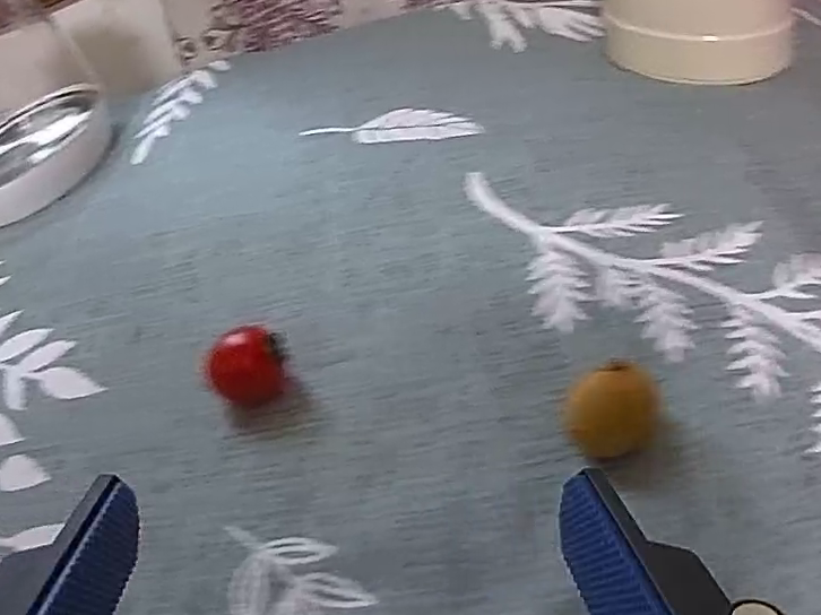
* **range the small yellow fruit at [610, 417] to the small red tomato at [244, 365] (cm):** 12
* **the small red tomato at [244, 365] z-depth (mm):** 242
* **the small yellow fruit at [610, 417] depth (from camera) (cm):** 18
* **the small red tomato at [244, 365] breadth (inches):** 1
